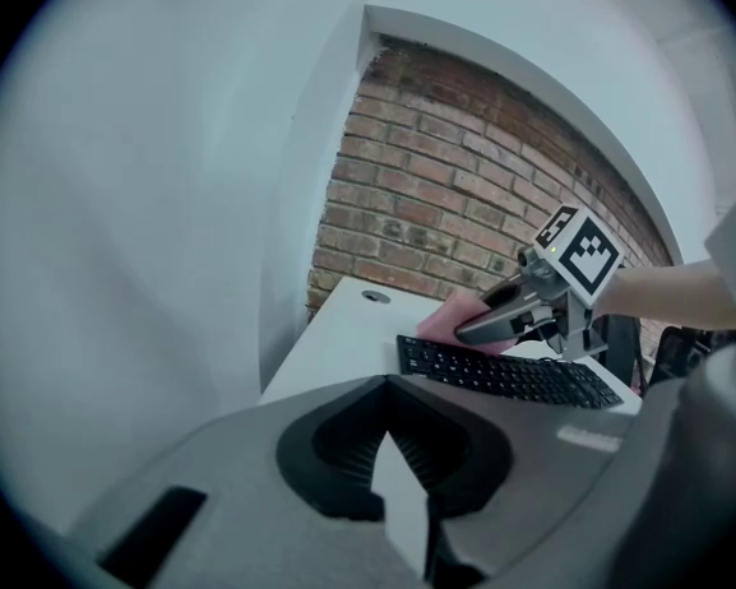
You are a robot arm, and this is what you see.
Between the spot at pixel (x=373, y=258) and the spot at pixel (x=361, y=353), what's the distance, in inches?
around 12.2in

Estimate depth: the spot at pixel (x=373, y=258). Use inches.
around 19.5in

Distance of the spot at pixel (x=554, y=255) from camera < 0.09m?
no

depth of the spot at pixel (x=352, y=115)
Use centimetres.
around 37.5cm

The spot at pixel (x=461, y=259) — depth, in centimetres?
around 48.0cm

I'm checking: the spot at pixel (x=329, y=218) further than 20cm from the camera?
yes

